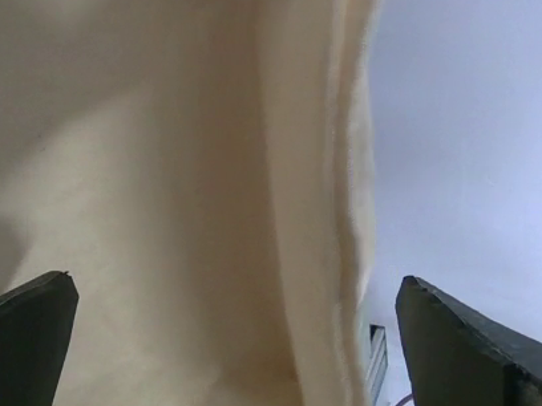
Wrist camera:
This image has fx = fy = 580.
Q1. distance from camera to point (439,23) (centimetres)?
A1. 59.8 centimetres

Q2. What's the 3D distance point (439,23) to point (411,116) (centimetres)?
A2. 10.5 centimetres

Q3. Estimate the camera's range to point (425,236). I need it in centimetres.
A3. 72.1 centimetres

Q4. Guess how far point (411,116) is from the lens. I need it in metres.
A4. 0.655 metres

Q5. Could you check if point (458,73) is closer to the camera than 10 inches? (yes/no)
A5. No

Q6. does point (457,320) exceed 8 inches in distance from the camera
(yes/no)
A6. No

